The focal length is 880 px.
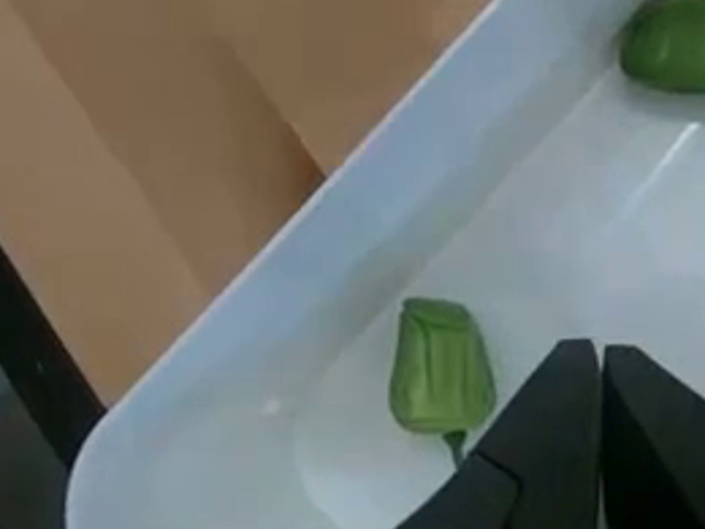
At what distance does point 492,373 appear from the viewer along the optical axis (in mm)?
233

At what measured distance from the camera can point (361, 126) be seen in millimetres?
249

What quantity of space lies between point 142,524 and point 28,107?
0.484 feet

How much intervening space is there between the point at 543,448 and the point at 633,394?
0.055 ft

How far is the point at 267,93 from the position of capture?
0.259 meters

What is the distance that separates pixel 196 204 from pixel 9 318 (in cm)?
6.8

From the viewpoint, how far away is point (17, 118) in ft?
0.939

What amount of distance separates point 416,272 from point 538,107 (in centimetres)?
5.5

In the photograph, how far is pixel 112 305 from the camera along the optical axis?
273mm

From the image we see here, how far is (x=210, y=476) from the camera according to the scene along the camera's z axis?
21.8cm

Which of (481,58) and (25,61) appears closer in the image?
(481,58)

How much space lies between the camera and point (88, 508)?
18.0 centimetres

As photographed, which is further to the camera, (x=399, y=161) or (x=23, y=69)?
(x=23, y=69)

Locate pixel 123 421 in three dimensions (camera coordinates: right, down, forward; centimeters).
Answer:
(-4.2, 3.0, 17.9)

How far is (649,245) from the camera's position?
0.720 feet

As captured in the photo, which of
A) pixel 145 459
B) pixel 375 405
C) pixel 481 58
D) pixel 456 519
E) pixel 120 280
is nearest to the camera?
pixel 456 519

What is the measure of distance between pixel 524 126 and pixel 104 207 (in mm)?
128

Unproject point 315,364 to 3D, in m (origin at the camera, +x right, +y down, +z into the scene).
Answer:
(-0.009, 0.027, 0.245)

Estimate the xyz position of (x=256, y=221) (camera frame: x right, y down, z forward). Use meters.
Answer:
(-0.026, -0.013, 0.259)

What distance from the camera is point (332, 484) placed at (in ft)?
0.814

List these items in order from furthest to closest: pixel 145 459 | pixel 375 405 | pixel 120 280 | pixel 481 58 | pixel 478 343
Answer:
1. pixel 120 280
2. pixel 375 405
3. pixel 478 343
4. pixel 145 459
5. pixel 481 58

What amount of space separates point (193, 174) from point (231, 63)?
3.4 centimetres

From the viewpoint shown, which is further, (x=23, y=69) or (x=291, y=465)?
(x=23, y=69)
